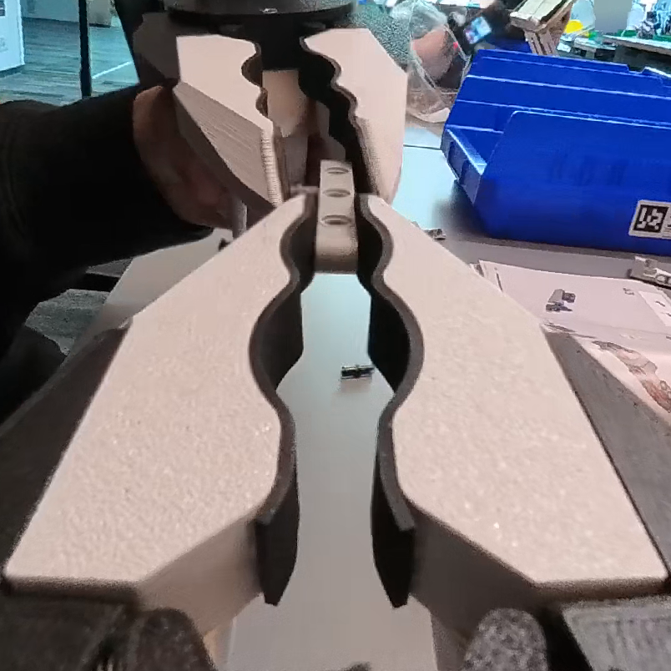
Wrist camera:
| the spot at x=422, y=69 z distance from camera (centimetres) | 99.2 |
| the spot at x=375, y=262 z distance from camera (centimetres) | 11.8 |
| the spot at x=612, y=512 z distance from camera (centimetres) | 7.2 |
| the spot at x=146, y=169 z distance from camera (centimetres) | 28.9 |
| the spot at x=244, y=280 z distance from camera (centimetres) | 10.4 |
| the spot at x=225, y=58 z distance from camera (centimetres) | 20.3 |
